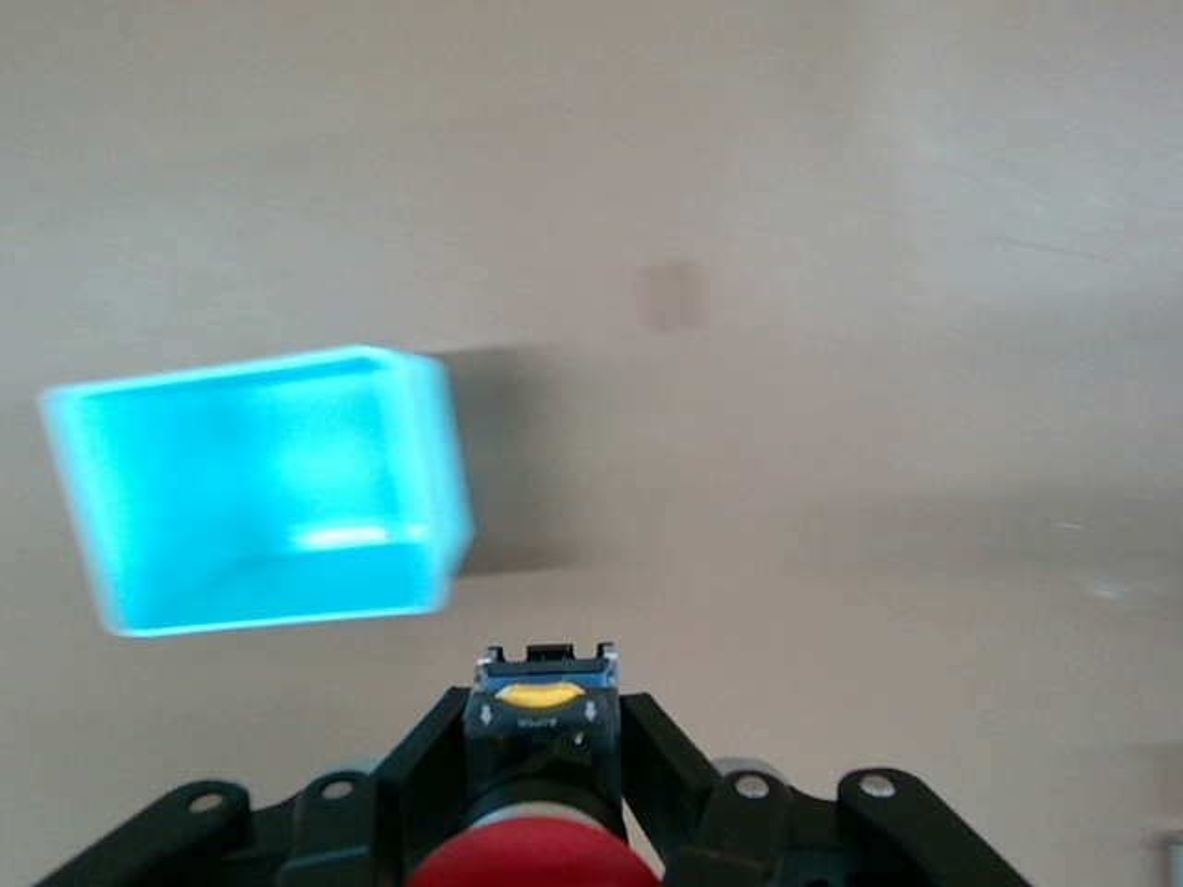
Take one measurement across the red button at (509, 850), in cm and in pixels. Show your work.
True size: about 2.6 cm
Edges: (433, 850), (633, 850)
Apparent size = 633 - 433 = 200 px
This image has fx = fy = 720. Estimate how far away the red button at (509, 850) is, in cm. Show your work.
Depth = focal length * true size / apparent size = 720 * 2.6 / 200 = 9.4 cm
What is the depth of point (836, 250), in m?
0.312
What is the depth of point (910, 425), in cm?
32.4
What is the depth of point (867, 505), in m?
0.333
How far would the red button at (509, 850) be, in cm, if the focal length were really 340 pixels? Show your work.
Depth = focal length * true size / apparent size = 340 * 2.6 / 200 = 4.4 cm
